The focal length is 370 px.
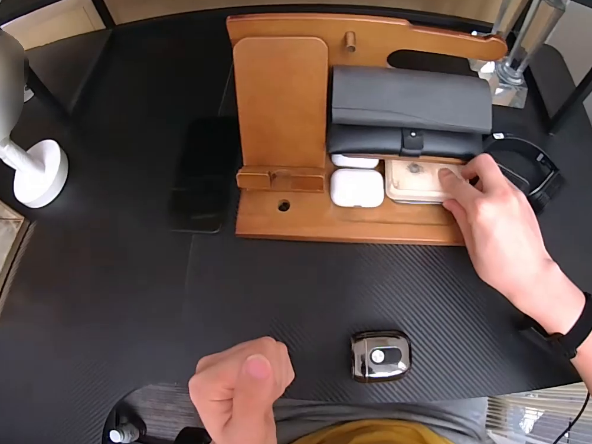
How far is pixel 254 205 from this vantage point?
414 mm

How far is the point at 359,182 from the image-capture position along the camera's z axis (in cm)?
39.7

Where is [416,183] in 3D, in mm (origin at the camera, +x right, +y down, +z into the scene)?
(130, -42, 376)

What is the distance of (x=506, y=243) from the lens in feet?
0.93

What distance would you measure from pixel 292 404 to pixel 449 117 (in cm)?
49.4

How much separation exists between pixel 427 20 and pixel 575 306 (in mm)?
580

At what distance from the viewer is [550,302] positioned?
270 mm

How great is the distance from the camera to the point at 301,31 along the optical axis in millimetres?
311

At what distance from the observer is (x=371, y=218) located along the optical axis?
0.40 metres

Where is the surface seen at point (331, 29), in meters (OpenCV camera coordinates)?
(0.030, -0.182, 0.309)

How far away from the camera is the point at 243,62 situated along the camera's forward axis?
320 mm

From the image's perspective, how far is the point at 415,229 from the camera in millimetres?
399

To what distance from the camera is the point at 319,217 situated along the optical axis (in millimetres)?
405

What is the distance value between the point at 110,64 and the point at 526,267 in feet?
2.21

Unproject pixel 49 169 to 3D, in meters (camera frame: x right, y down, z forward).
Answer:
(-0.366, -0.077, 0.444)

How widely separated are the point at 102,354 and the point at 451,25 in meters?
0.79
